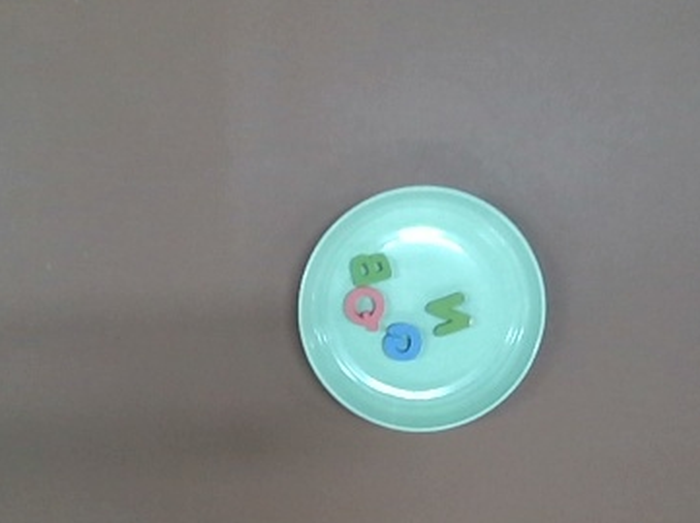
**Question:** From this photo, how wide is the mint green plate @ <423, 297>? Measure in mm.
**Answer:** Around 197 mm across.

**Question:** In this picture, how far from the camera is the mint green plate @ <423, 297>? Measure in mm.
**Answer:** Roughly 619 mm from the viewpoint.

